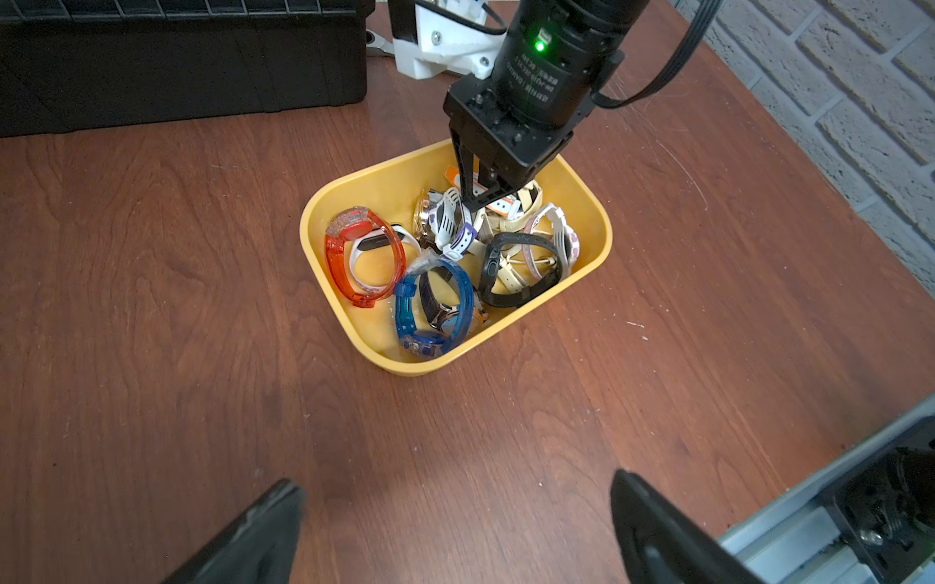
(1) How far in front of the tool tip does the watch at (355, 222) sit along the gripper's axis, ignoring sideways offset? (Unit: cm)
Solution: 19.9 centimeters.
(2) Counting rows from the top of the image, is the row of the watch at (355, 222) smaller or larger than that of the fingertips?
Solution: Smaller.
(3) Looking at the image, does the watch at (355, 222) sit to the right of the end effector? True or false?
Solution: False.
